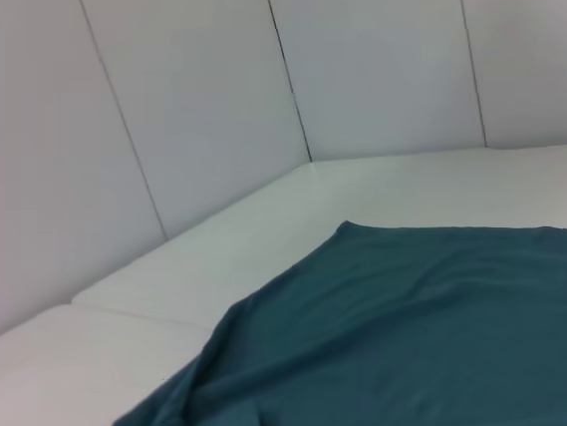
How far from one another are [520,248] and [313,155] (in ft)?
2.222

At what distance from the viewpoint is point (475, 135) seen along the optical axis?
3.245 ft

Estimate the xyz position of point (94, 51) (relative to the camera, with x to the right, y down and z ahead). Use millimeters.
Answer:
(-286, -245, 927)

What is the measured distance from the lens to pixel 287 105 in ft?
3.988

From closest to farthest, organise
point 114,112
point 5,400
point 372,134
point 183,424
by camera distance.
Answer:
point 183,424, point 5,400, point 114,112, point 372,134

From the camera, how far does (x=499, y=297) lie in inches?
21.21

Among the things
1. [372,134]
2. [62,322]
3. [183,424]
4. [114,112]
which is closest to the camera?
[183,424]

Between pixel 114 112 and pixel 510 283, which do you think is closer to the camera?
pixel 510 283

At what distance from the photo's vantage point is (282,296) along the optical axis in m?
0.671

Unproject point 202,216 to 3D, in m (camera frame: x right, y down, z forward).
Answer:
(-0.144, 0.007, 1.082)

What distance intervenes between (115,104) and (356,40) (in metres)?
0.434

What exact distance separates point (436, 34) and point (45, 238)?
2.222ft

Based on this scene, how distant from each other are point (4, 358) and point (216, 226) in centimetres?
38.1

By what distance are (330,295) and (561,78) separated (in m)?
0.508

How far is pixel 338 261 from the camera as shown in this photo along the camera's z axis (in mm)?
717

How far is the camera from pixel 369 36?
1.056 meters

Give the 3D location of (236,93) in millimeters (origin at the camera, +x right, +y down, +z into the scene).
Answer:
(-87, -223, 1125)

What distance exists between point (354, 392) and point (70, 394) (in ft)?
0.982

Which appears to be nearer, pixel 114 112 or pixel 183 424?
pixel 183 424

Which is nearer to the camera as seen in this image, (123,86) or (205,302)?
(205,302)

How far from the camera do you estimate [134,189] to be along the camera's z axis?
3.227 feet

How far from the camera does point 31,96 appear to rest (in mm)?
862

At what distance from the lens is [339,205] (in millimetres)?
932
